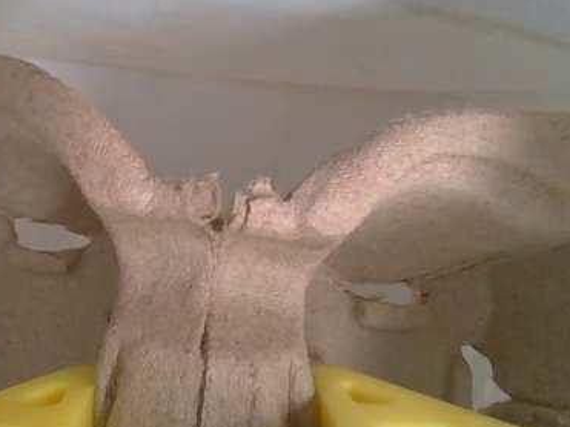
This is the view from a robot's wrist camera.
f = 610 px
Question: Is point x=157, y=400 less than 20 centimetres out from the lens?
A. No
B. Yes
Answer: B. Yes

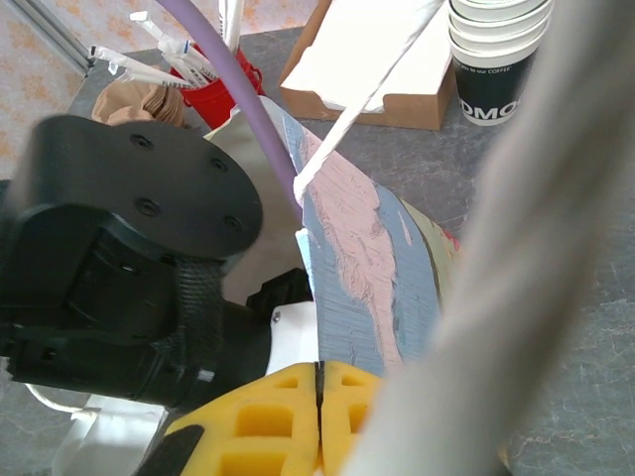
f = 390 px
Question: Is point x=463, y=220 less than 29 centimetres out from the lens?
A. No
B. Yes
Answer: A. No

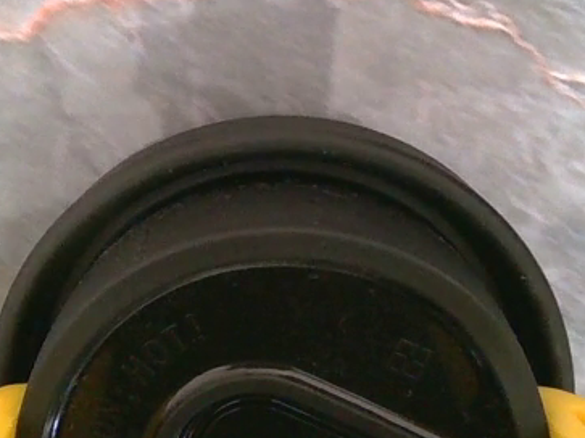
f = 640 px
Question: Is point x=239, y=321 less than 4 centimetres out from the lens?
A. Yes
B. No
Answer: B. No

